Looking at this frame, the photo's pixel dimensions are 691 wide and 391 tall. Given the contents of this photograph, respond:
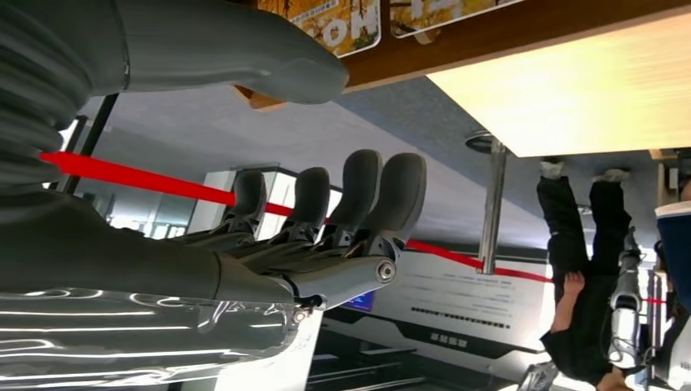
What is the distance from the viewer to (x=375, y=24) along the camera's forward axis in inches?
4.21

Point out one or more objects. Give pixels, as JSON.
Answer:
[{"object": "cards", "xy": [341, 20]}]
